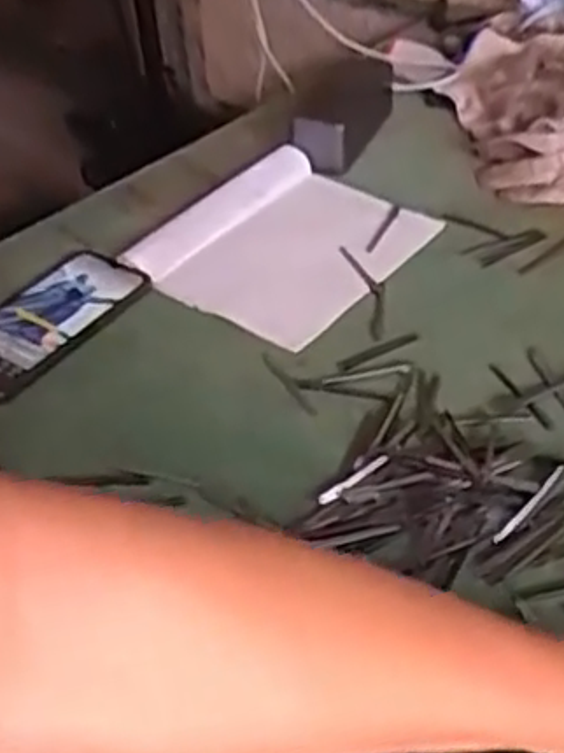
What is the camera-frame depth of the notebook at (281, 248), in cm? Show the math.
Edge pixels: (120, 258), (442, 222)
Real size across the line of sight ≈ 25.5 cm
Size in the image = √((442 − 120)² + (258 − 222)²) = 324 px
Focal length ≈ 980 px
Depth = focal length × real size ÷ size in the image = 980 × 25.5 ÷ 324 = 77.1 cm
